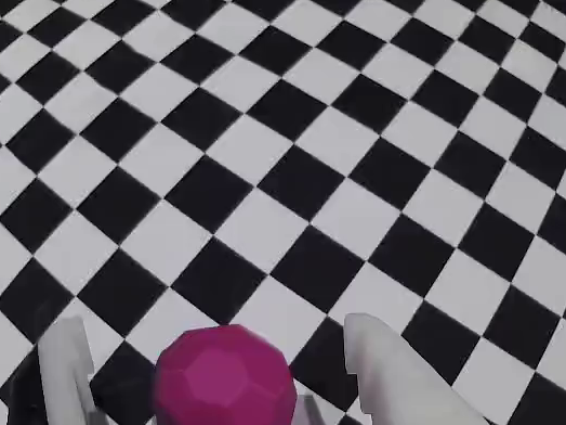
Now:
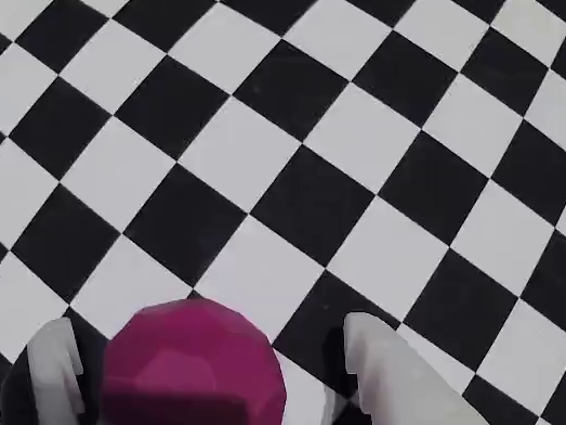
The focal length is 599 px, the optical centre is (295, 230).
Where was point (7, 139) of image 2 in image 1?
[74, 211]
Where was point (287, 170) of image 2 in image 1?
[297, 243]
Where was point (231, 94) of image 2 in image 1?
[255, 186]
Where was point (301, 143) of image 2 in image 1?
[309, 223]
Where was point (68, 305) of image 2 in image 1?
[124, 339]
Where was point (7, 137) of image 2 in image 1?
[74, 209]
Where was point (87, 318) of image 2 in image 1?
[137, 349]
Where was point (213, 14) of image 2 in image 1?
[240, 124]
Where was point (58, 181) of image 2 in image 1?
[118, 246]
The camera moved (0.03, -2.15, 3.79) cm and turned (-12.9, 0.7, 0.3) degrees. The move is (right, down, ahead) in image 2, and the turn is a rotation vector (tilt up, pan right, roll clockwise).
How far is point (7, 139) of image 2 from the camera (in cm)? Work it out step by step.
In image 1: (74, 211)
Lens distortion: too large to triangulate
Estimated depth ≈ 12.8 cm
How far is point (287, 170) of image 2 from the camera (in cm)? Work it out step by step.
In image 1: (297, 243)
Lens distortion: small
With the camera's turn undone = (297, 243) rotated by (12.9, -0.7, -0.3) degrees = (289, 106)
Parallax in y = 106 − 170 = -64 px
Pixels from centre = 106 − 230 = -124 px
Depth = (focal length × move down − pixels from centre × move ahead) / parallax = (599 × (-2.15) − (-124) × 3.79) / (-64) = (-1287.85 − (-469.96)) / (-64) = -817.89 / (-64) = 12.8 cm
